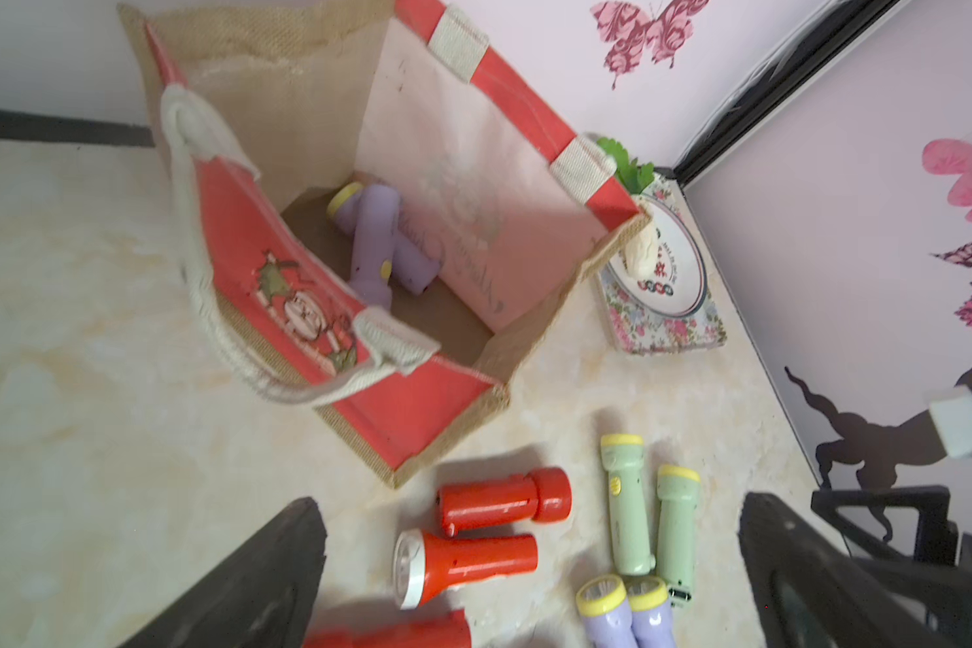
Input: After applying np.flipud to the image, which would appear higher, the red flashlight at (x=477, y=505) or the lilac flashlight at (x=604, y=609)?
Output: the lilac flashlight
Input: If the photo were read like a map with north at the top, which of the lilac flashlight at (x=604, y=609) or the red flashlight at (x=477, y=505) would be further south?
Output: the lilac flashlight
